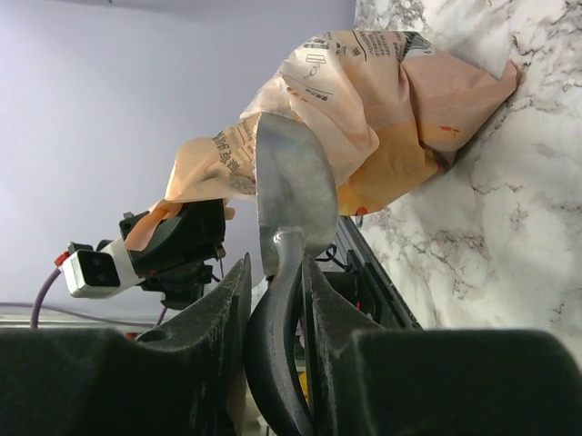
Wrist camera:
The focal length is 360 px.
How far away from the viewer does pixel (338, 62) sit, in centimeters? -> I'd say 23.2 centimeters.
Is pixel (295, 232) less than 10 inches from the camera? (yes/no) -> Yes
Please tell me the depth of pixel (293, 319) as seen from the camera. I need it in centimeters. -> Depth: 11.7 centimeters.
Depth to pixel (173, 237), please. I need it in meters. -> Roughly 0.364 meters.
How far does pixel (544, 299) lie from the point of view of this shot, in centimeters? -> 18.8 centimeters.
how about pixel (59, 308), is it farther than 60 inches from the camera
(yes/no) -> No
